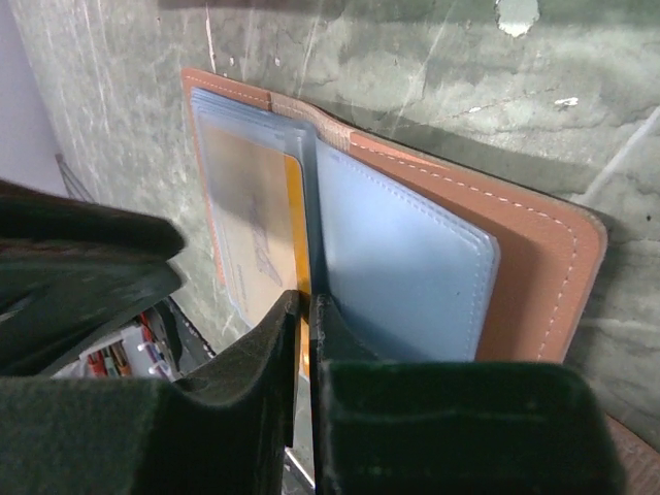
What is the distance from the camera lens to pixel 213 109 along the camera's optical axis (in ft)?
0.521

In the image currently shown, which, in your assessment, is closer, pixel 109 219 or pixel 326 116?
pixel 326 116

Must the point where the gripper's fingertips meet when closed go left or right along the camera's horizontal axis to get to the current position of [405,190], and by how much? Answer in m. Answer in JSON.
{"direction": "right", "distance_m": 0.024}

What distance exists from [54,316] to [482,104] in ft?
0.424

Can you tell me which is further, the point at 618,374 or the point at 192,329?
the point at 192,329

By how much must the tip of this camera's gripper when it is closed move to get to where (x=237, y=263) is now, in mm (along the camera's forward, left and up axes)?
(36, 31, 11)

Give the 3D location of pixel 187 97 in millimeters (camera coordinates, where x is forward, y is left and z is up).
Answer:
(190, 61, 64)

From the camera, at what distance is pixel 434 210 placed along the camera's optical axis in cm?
9.3

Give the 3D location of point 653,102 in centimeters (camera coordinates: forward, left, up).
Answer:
(6.4, -4.6, 2.1)

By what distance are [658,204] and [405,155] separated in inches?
1.88

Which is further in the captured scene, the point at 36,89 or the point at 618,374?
the point at 36,89

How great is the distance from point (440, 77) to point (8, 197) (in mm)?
127

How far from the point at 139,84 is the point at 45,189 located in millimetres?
475

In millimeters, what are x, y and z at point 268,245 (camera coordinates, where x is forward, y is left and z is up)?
(156, 21, 1)

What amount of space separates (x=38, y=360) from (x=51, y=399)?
0.432 ft

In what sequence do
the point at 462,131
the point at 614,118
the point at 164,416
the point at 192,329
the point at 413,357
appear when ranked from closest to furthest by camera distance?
the point at 164,416
the point at 614,118
the point at 462,131
the point at 413,357
the point at 192,329

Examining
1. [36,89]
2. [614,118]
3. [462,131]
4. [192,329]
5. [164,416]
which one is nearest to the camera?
[164,416]

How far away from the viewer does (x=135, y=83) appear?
242 mm

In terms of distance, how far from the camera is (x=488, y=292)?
0.292ft

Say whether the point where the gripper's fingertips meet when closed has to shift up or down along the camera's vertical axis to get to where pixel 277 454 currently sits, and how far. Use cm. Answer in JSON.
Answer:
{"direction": "down", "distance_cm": 1.9}

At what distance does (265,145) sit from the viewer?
5.32 inches

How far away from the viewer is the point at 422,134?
0.099 meters

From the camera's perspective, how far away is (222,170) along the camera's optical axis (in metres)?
0.168

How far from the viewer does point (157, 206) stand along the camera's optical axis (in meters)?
0.298

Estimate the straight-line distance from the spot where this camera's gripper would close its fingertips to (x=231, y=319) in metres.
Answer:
0.119

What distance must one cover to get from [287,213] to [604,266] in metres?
0.087

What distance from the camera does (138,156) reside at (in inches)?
11.43
